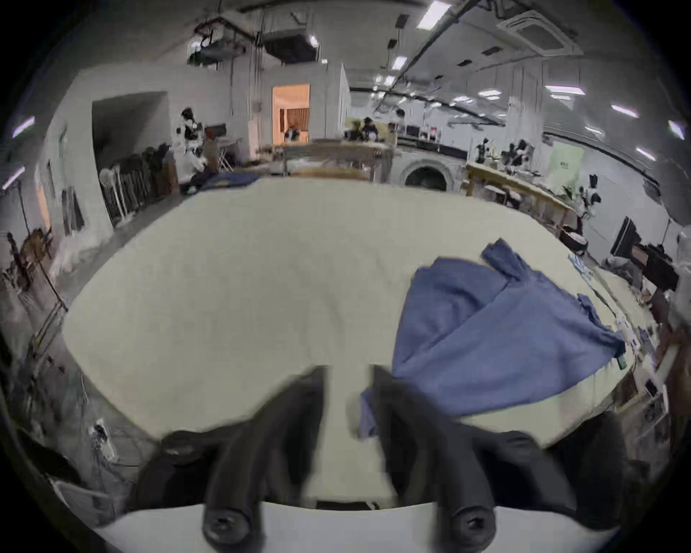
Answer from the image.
depth difference (the spot at pixel (497, 191) farther than the spot at pixel (272, 217)) (centimeters) ... 169.9
depth of the spot at pixel (311, 123) (centimeters) ... 481.4
the spot at pixel (350, 238) distance from viewpoint (centimeters) ... 47.6
farther target (the spot at pixel (356, 222), the spot at pixel (362, 208)) ... spot at pixel (362, 208)
the spot at pixel (356, 222) → the spot at pixel (272, 217) length (centimeters) ... 23.8
the spot at pixel (486, 260) camera depth (centimeters) ... 45.2
